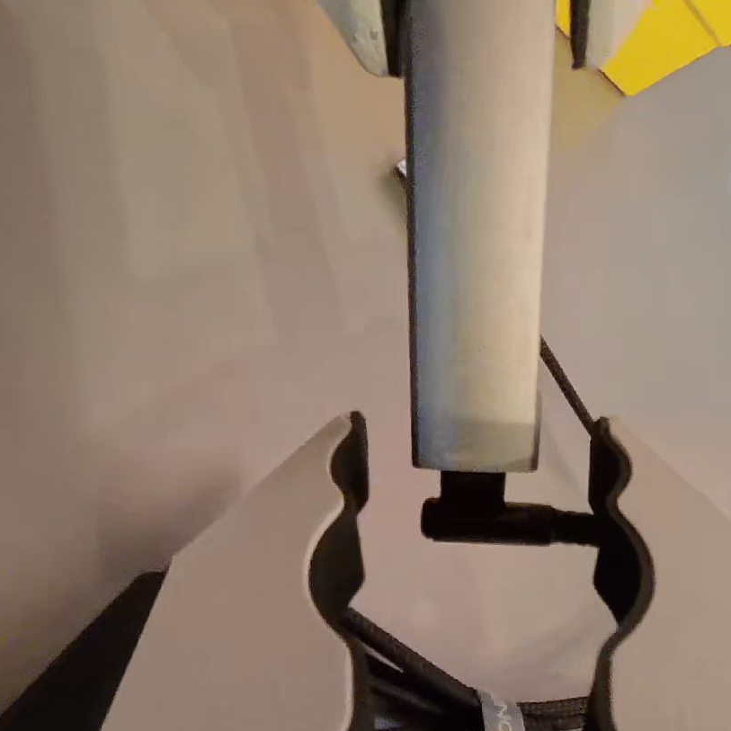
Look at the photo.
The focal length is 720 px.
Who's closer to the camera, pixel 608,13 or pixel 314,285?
It's pixel 608,13.

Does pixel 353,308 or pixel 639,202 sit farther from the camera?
Pixel 639,202.

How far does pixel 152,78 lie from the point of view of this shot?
It's roughly 191 millimetres from the lens.

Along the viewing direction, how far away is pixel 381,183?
Pixel 381,183 sits about 233 millimetres away.

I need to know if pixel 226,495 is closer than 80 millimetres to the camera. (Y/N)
N.

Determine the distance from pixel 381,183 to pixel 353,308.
approx 48 millimetres

